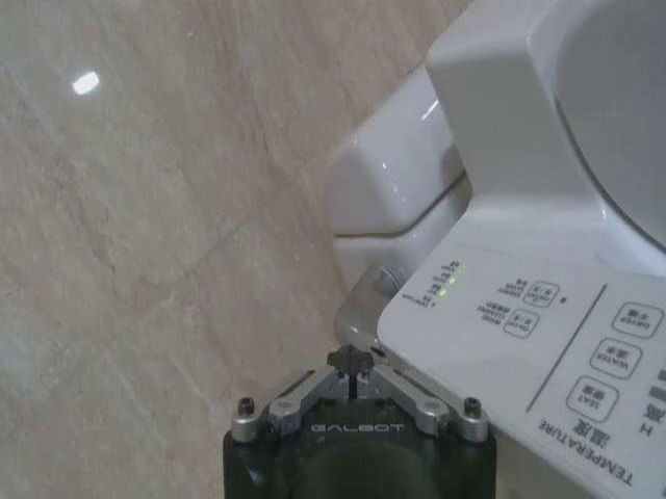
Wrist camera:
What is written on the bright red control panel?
The panel is white, not red.
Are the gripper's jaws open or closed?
The gripper's jaws are closed, with their tips together.
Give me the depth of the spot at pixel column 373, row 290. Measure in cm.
26.4
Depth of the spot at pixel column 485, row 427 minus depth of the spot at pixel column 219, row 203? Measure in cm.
-24.6
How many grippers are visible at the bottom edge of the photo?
There is one gripper at the bottom edge.
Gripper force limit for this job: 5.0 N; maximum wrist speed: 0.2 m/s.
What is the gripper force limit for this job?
The gripper force limit is 5.0 N.
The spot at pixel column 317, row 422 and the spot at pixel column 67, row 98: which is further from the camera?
spot at pixel column 67, row 98
